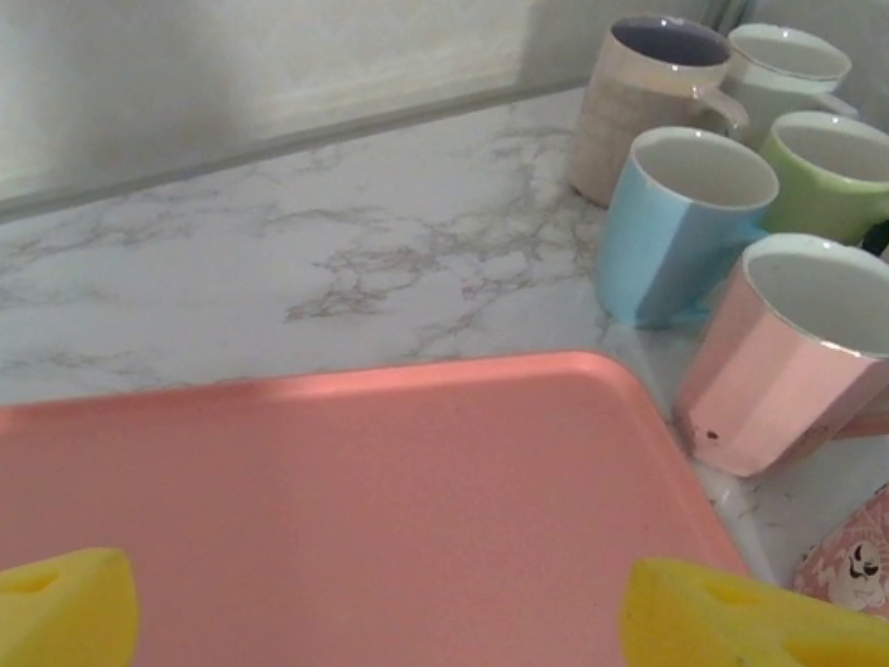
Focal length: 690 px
the green mug near (845, 201) fingertip range:
16.9 inches.
the light blue mug near (659, 241) distance (gripper tips):
13.8 inches.
gripper advance to level with the pink mug near (815, 347):
7.5 inches.
the pink mug near (815, 347) side relative to gripper (left/right):
Right.
